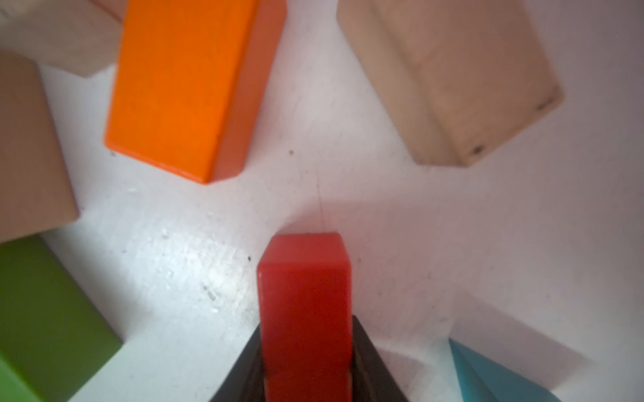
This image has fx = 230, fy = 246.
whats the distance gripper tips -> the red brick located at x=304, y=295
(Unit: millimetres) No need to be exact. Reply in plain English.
I estimate 40mm.
